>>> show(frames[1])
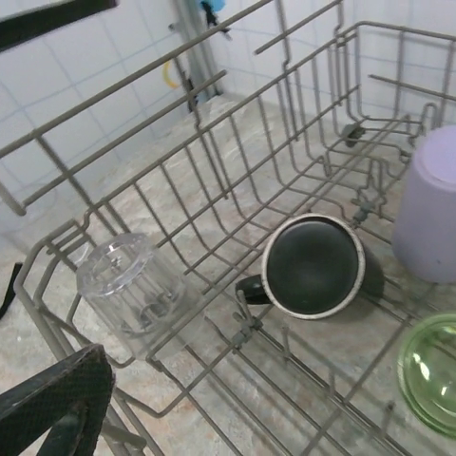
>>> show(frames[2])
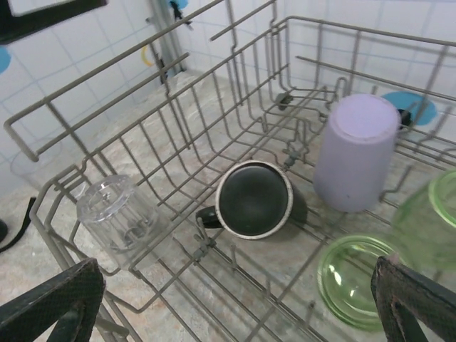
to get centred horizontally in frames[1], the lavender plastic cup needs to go left.
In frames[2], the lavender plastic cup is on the right.
